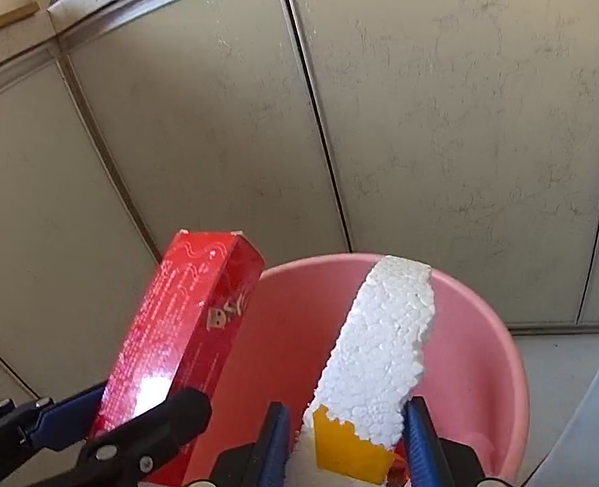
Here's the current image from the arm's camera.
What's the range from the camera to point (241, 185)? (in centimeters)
I'd estimate 65.3 cm.
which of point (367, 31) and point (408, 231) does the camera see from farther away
I think point (408, 231).
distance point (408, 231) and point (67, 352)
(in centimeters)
I get 55.6 cm.
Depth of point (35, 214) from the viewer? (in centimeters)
It's about 53.5 cm away.
